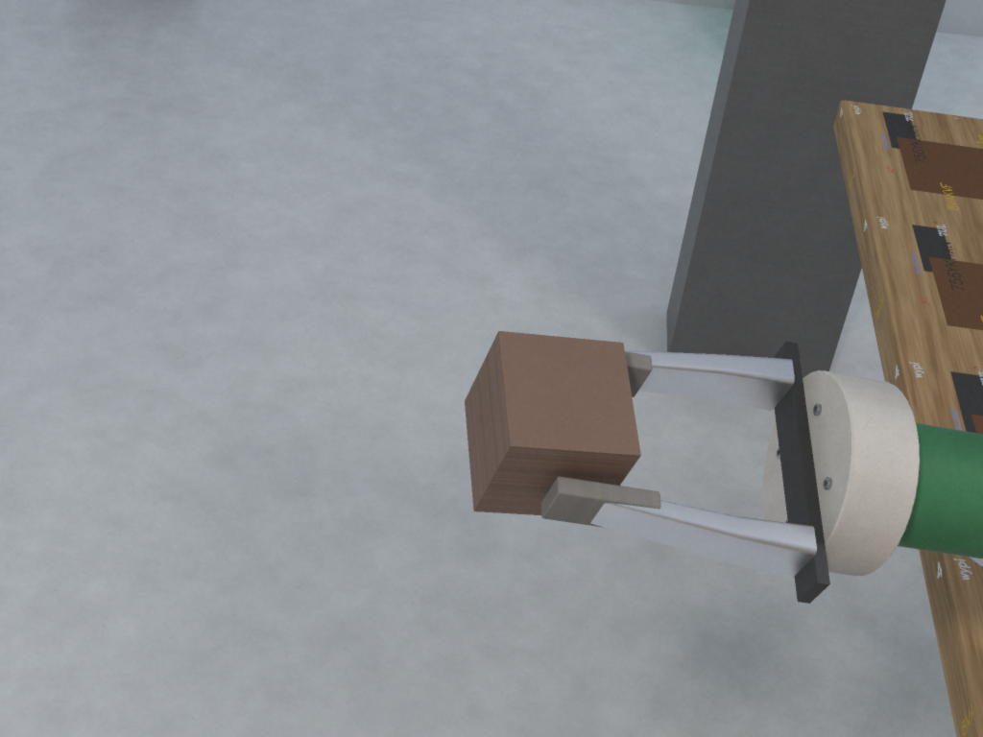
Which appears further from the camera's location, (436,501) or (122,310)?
(122,310)

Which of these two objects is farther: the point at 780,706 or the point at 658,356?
the point at 780,706

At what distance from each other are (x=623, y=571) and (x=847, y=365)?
629mm

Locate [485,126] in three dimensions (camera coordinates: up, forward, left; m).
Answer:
(0.466, 2.803, 0.012)

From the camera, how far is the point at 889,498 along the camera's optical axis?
0.552m

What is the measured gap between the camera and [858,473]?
549 mm

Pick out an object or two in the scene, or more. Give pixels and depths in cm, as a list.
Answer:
- cube [547, 419]: 53.4 cm

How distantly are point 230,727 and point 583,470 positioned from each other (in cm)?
120.5

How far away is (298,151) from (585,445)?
2200 mm

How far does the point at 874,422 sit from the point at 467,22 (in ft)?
8.928

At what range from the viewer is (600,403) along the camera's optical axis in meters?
0.544

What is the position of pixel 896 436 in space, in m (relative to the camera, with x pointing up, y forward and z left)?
(-0.026, 0.556, -0.155)

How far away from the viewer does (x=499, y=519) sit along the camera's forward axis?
1.952m

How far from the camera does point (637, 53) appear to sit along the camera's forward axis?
3.127 metres

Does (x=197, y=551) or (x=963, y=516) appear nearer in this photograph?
(x=963, y=516)

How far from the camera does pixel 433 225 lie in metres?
2.508

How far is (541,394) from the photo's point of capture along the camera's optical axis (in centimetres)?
53.9

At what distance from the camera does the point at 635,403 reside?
217.9 cm
